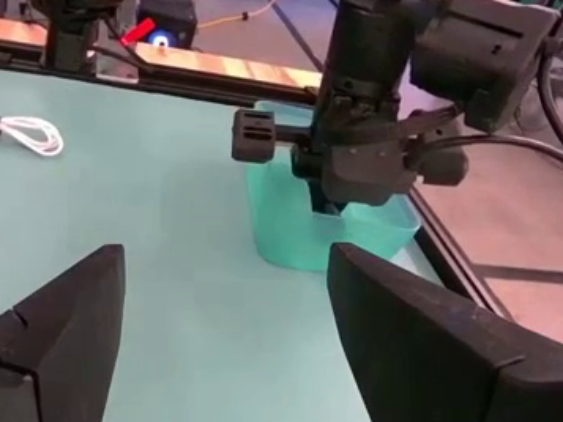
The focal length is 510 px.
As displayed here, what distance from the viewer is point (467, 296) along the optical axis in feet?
1.611

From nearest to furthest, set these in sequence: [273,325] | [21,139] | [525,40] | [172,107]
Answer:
[525,40] → [273,325] → [21,139] → [172,107]

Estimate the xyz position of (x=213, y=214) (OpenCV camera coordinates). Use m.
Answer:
(-0.063, 0.003, 0.466)

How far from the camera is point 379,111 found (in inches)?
14.44

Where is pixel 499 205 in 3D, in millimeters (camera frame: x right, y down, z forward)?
(976, -31, 2549)

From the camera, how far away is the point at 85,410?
0.079 m

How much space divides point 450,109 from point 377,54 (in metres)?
0.058

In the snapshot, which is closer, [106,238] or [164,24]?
[106,238]

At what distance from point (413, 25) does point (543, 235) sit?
2362 mm

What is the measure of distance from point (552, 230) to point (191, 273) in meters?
2.453

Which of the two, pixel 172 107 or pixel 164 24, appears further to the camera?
pixel 164 24

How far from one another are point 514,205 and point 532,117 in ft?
3.857

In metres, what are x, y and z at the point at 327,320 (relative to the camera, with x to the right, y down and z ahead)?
(0.033, 0.084, 0.414)

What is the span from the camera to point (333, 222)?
1.378 ft

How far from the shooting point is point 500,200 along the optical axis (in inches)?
102.21

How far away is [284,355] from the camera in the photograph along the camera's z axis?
0.374 m

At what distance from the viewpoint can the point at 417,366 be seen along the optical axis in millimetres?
76

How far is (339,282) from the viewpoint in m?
0.103

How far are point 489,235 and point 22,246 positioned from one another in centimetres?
222.5

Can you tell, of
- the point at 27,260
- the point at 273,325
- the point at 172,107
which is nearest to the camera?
the point at 27,260

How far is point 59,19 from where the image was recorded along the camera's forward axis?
1.668 ft

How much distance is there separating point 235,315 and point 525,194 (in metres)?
2.623

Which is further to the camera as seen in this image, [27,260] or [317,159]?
[317,159]
